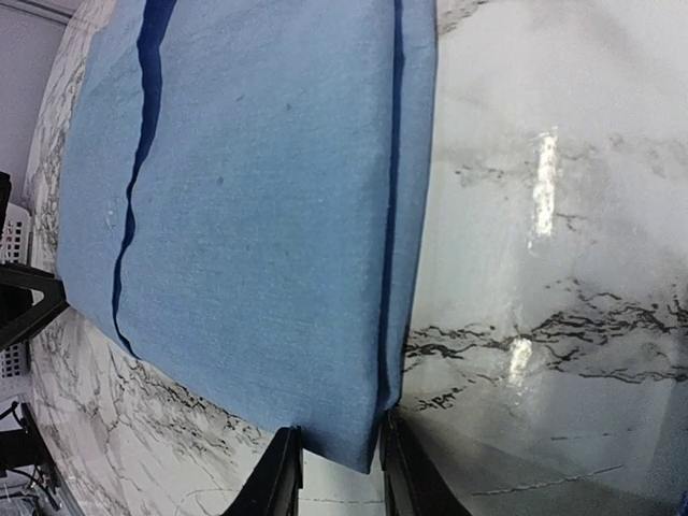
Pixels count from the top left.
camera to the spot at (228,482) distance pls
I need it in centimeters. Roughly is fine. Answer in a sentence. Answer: The camera sees the spot at (228,482) at a depth of 13 centimeters.
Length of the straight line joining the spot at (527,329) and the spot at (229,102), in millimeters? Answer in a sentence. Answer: Measured in 3D, the distance from the spot at (527,329) to the spot at (229,102) is 127 millimeters.
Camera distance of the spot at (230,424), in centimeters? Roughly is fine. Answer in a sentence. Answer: The camera sees the spot at (230,424) at a depth of 13 centimeters.
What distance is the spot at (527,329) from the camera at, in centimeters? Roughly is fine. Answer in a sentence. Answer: The z-distance from the camera to the spot at (527,329) is 8 centimeters.
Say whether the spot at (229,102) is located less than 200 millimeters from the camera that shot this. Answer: Yep.
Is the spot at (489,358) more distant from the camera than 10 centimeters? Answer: Nope.
